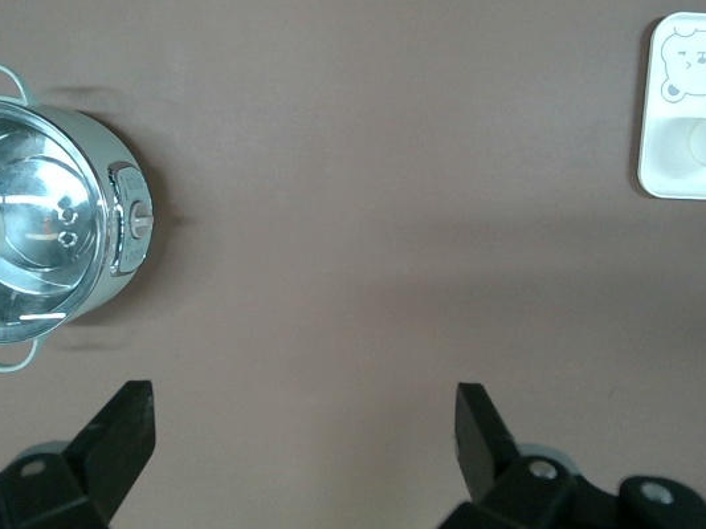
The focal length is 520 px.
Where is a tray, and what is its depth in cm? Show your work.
Position in the image: (669, 155)
Endpoints: (696, 199), (702, 13)
Size in pixels = sqrt((702 - 696)**2 + (199 - 13)**2) = 186 px
True size ~ 22.3 cm
Distance from the camera = focal length * true size / size in pixels = 520 * 22.3 / 186 = 62.3 cm
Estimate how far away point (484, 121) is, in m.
0.626
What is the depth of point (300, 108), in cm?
62.1
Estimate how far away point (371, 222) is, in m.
0.636
